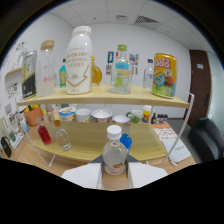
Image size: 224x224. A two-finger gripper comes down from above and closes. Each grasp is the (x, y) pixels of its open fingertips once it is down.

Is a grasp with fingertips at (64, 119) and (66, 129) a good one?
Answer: No

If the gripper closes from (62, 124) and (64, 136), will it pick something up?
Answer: Yes

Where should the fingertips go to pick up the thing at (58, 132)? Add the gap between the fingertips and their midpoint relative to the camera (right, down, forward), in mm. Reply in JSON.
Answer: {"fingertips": [[50, 132], [68, 130]], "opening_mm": 56, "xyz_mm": [-143, 51, 202]}

